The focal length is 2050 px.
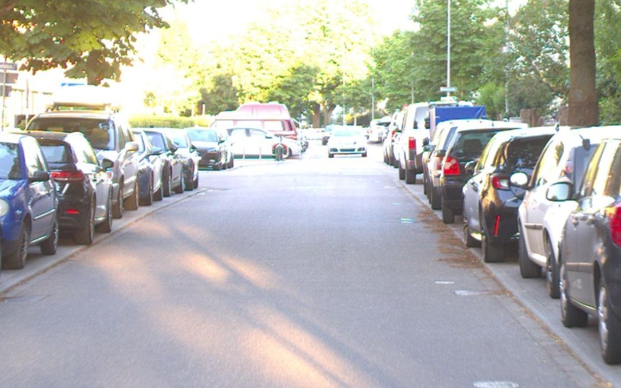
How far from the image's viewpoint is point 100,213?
1005 inches

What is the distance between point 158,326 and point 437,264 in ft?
23.9

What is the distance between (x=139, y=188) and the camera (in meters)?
32.8

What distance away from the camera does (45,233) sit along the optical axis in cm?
2249

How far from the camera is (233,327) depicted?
1580cm

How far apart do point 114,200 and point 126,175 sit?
5.41 meters

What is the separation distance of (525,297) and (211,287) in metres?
3.16

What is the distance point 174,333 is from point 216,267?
712 centimetres

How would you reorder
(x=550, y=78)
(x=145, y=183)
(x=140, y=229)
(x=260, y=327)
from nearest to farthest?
(x=260, y=327)
(x=140, y=229)
(x=145, y=183)
(x=550, y=78)

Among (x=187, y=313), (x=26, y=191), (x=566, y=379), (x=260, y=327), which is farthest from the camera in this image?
(x=26, y=191)

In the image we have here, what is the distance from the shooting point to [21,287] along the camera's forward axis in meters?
20.3

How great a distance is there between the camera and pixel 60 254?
24497 mm

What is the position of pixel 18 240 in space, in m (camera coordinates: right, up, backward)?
(-2.86, -0.45, -20.23)

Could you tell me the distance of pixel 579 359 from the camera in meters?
13.7

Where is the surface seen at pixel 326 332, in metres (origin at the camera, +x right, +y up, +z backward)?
(0.12, -1.02, -15.38)

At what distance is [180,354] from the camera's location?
45.4ft

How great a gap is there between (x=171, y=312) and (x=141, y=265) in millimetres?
5927

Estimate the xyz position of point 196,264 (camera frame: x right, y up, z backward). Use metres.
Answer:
(-1.27, -0.78, -22.80)

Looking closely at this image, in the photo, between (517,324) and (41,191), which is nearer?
(517,324)

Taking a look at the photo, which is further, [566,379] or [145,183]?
[145,183]

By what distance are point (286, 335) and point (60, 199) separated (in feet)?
27.7

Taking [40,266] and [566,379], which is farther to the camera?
[40,266]

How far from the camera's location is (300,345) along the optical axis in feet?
47.3
